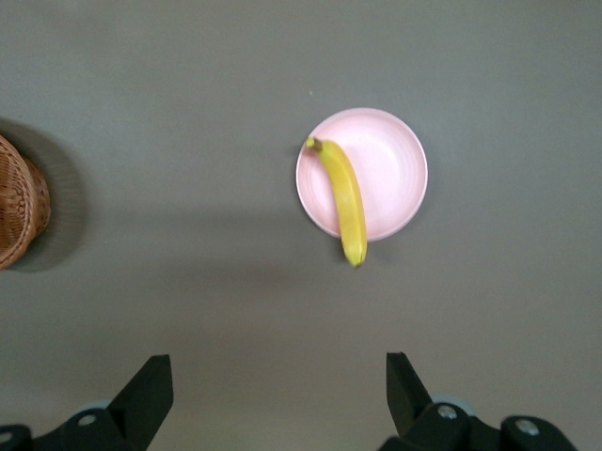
(1) If the gripper were to line up with the pink plate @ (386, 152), would it shift left or right?
a) left b) right
Solution: b
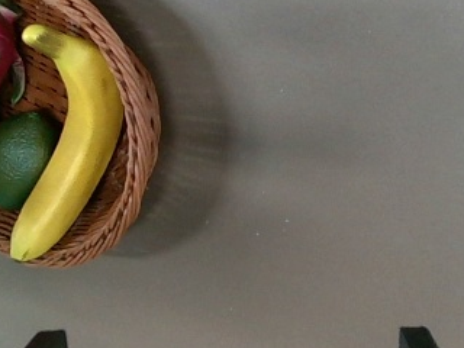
(2) If the gripper were to line up with the green fruit @ (15, 154), would it shift left or right?
a) right b) left
Solution: b
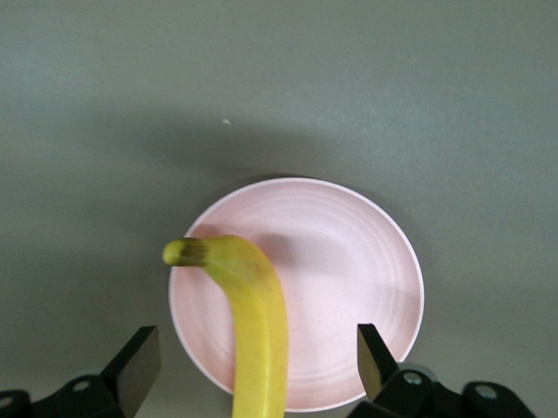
(3) If the gripper were to line up with the pink plate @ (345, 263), would it shift left or right?
a) left b) right
Solution: b
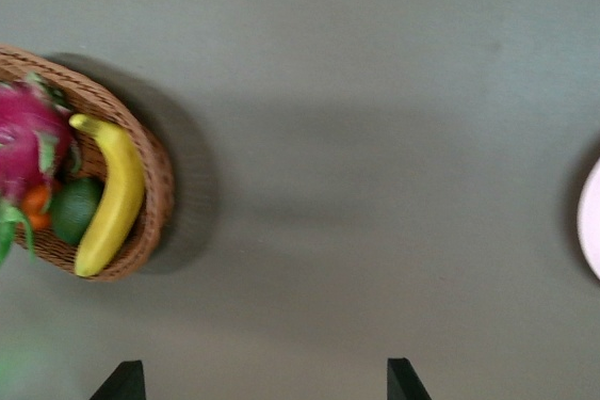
(4) If the gripper were to line up with the green fruit @ (74, 205), would it shift left or right?
a) right b) left
Solution: b
